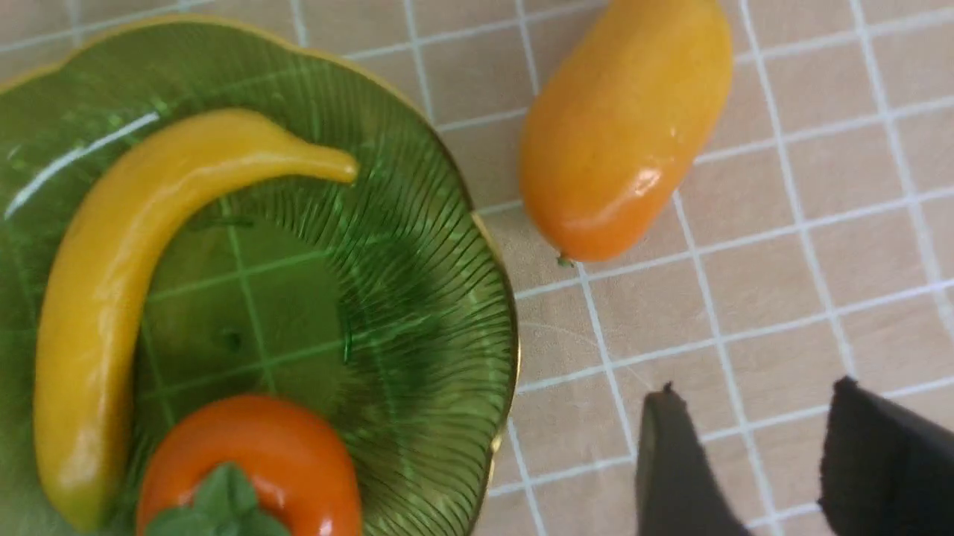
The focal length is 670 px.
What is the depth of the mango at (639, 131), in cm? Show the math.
Actual span ~ 6.8 cm
Opposite edges: (555, 74), (691, 167)
Span in the image = sqrt((691 - 555)**2 + (167 - 74)**2) = 165 px
Distance from the camera = focal length * actual span / span in the image = 670 * 6.8 / 165 = 27.6 cm
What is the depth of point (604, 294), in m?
0.311
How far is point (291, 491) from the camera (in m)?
0.232
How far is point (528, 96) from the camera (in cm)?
31.7
